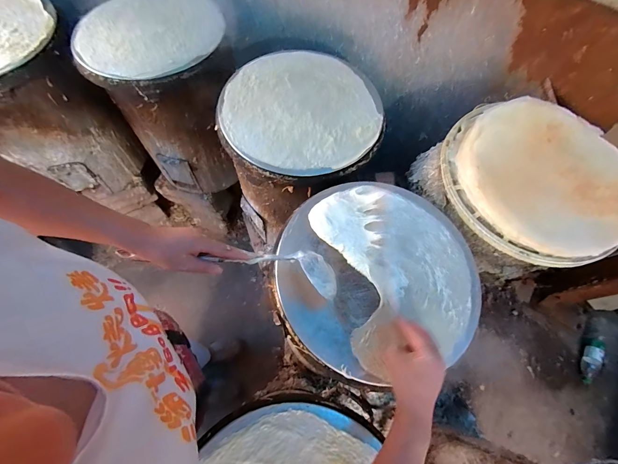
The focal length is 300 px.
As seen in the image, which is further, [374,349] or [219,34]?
[219,34]

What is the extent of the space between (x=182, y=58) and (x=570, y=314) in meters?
1.885

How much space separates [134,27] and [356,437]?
3.560 feet

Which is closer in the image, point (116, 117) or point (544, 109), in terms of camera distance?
point (544, 109)

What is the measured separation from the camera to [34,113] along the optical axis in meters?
0.810

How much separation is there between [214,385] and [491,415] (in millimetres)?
1192

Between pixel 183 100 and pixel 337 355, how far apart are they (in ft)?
2.425

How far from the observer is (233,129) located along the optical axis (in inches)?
26.14

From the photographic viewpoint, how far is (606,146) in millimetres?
667

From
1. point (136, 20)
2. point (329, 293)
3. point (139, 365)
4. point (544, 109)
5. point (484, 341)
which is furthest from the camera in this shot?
point (484, 341)

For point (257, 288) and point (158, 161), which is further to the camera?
point (257, 288)

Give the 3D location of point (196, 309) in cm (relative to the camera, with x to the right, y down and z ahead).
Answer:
(-50.8, 35.2, 133.7)

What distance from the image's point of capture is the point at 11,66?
72.6cm

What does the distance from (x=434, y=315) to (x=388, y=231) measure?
16.8 cm

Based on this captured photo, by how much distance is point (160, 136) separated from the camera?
35.24 inches

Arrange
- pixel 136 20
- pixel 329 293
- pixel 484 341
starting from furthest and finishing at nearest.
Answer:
pixel 484 341, pixel 136 20, pixel 329 293

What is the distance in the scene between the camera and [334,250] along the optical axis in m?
0.549

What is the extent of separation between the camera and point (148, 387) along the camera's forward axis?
256 mm

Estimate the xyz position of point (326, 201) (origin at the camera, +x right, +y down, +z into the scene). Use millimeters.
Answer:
(34, -60, 576)

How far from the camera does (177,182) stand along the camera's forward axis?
44.31 inches

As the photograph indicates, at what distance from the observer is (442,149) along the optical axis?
2.301 feet

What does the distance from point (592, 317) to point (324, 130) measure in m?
1.710

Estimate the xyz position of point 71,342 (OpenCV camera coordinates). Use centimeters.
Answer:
(-18.5, 8.6, 23.1)
